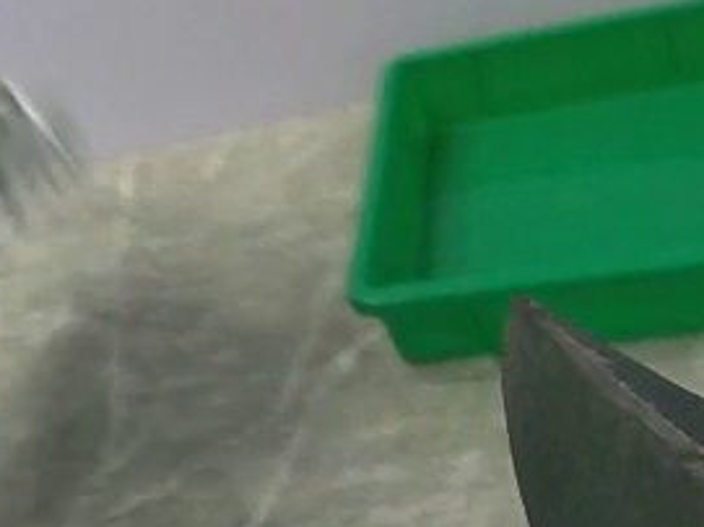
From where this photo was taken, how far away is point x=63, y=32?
Close to 770 millimeters.
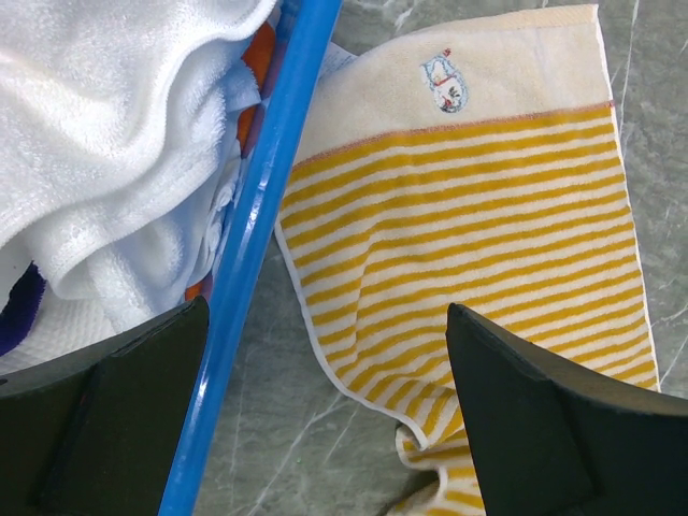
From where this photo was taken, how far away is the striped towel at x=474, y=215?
Close to 361 millimeters.
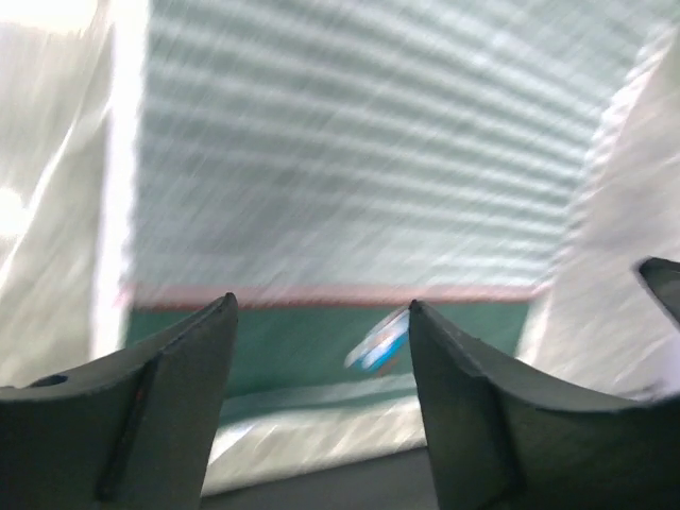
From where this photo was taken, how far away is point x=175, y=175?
Close to 203 millimeters.
